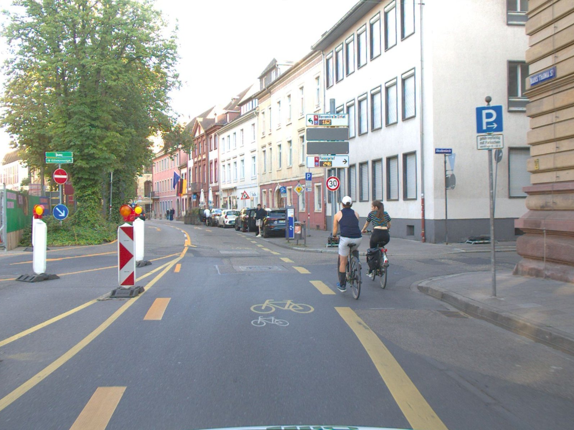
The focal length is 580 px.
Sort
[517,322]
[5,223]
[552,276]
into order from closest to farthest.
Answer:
[517,322]
[552,276]
[5,223]

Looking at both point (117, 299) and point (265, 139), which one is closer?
point (117, 299)

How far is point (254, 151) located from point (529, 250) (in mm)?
45678

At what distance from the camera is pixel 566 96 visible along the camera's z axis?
35.2 feet

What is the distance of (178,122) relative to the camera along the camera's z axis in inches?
1552

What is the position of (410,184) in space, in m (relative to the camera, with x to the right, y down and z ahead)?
(5.61, -1.32, 26.32)

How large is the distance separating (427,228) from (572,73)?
14.3 metres

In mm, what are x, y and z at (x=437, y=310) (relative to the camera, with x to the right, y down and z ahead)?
(2341, 1422, 9043)

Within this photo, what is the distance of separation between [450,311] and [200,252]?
1235cm

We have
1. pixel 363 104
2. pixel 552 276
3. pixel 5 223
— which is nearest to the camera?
pixel 552 276

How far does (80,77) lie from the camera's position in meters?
25.2

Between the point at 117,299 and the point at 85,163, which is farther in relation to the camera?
the point at 85,163

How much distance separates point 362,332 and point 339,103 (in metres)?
28.7

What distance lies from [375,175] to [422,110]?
6055mm

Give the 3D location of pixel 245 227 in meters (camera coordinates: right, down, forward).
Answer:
(-2.87, 0.80, 40.31)

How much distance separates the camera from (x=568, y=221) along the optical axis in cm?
1045

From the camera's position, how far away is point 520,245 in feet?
39.7

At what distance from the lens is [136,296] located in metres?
10.2

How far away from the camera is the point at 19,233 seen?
2288 cm

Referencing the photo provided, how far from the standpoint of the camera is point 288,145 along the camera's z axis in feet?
150

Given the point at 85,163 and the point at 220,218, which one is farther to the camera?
the point at 220,218

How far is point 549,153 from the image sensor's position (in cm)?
1148

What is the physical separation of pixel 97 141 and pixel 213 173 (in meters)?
47.6
